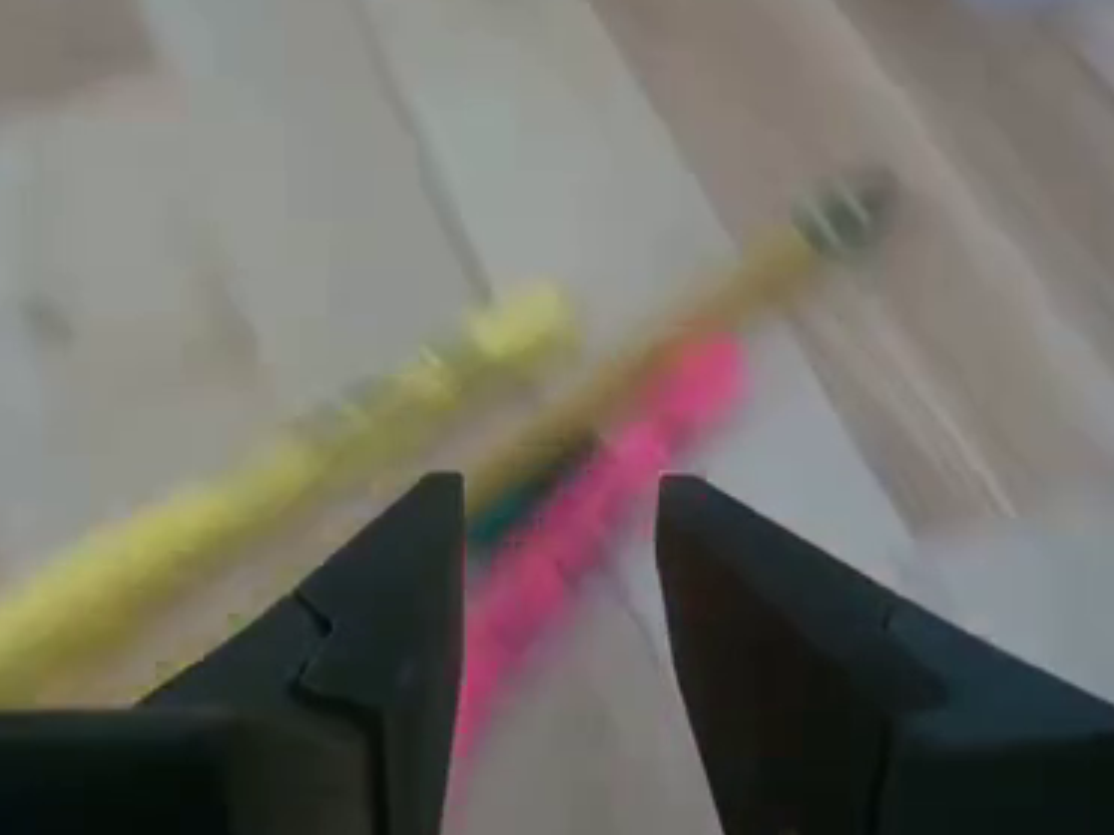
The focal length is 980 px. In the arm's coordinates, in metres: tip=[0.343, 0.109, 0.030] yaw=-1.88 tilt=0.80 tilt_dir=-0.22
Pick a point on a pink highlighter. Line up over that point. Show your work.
Pink highlighter: at (516, 606)
Where the gripper would land: (563, 592)
Gap right in the image ≈ -0.008 m
Gap up in the image ≈ -0.002 m
Image right, in the arm's axes = (cos(yaw), sin(yaw)) = (cos(-1.88), sin(-1.88)) = (-0.304, -0.953)
Image up, in the arm's axes = (-sin(yaw), cos(yaw)) = (0.953, -0.304)
Move = gap right * image right + gap up * image up = -0.008 * (-0.304, -0.953) + (-0.002) * (0.953, -0.304) = (0.001, 0.008) m
New position = tip + move = (0.343, 0.109) + (0.001, 0.008) = (0.344, 0.117) m
Length of the move = sqrt(0.001^2 + 0.008^2) = 0.008 m
Lined up before moving (within 0.02 m)? 0.008 < 0.02, so yes
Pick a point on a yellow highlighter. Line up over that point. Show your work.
Yellow highlighter: at (31, 635)
Where the gripper would land: (563, 592)
Gap right in the image ≈ -0.084 m
Gap up in the image ≈ -0.007 m
Image right, in the arm's axes = (cos(yaw), sin(yaw)) = (cos(-1.88), sin(-1.88)) = (-0.304, -0.953)
Image up, in the arm's axes = (-sin(yaw), cos(yaw)) = (0.953, -0.304)
Move = gap right * image right + gap up * image up = -0.084 * (-0.304, -0.953) + (-0.007) * (0.953, -0.304) = (0.019, 0.082) m
New position = tip + move = (0.343, 0.109) + (0.019, 0.082) = (0.362, 0.191) m
Length of the move = sqrt(0.019^2 + 0.082^2) = 0.084 m
Lined up before moving (within 0.02 m)? 0.084 >= 0.02, so no
